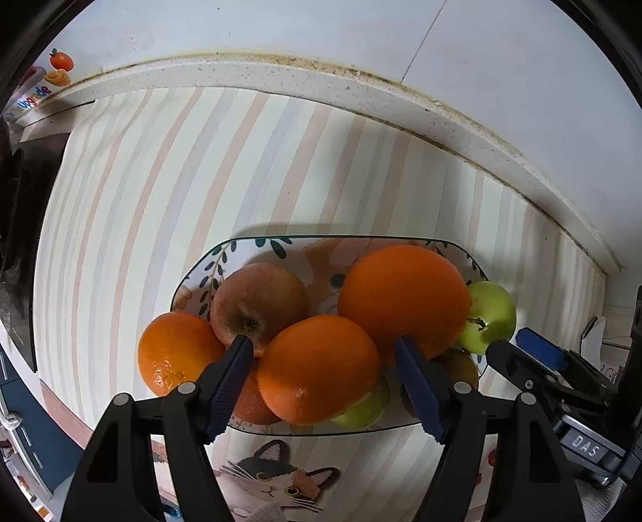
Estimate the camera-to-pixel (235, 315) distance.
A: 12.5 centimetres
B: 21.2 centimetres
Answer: A
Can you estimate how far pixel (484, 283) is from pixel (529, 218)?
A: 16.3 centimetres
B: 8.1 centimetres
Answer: A
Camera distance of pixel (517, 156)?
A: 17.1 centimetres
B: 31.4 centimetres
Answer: A
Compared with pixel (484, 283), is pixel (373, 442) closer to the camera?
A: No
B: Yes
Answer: A
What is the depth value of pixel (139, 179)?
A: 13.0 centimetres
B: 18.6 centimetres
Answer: B
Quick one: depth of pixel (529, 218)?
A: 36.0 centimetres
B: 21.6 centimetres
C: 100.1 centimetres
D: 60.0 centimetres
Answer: B
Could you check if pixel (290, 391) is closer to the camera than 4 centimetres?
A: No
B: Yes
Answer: A
